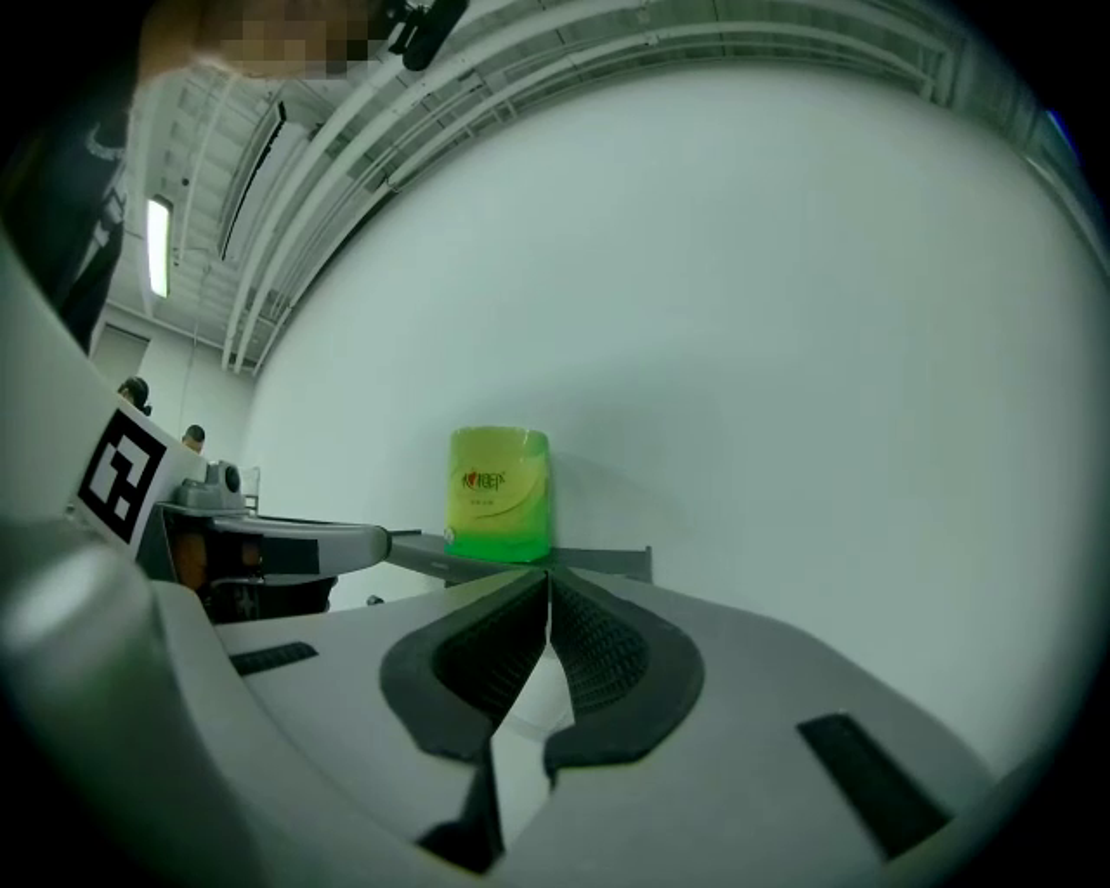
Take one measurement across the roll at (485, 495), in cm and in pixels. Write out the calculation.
Physical span ≈ 8.7 cm
Endpoints: (446, 495), (550, 495)
Span in pixels = 550 − 446 = 104 px
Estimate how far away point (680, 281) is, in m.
0.250
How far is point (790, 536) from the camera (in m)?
0.164
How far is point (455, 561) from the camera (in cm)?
17.7
